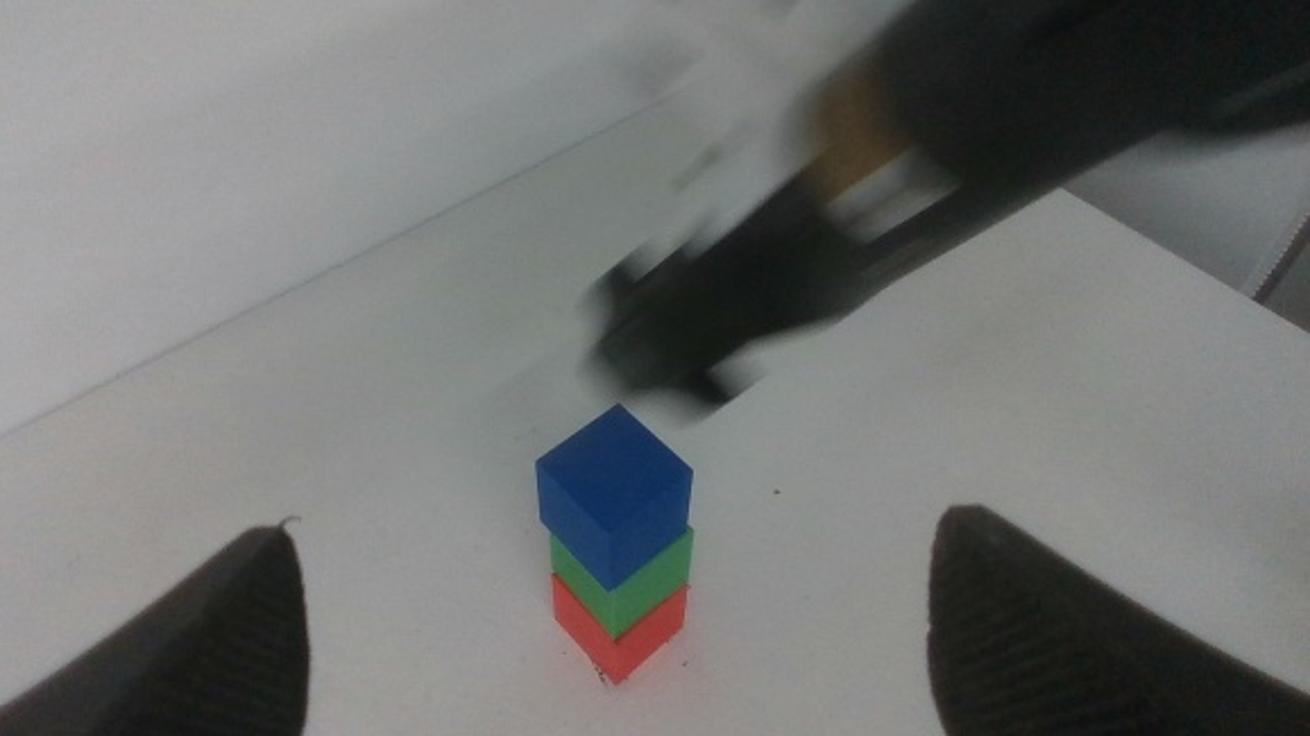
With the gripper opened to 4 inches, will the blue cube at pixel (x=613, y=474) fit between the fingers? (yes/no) Yes.
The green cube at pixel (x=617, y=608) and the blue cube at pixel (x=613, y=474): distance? The distance is about 7.5 centimeters.
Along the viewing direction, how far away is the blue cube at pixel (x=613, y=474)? The depth is 44.5 centimeters.
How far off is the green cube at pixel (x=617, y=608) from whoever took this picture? The green cube at pixel (x=617, y=608) sits about 47.9 centimeters away.
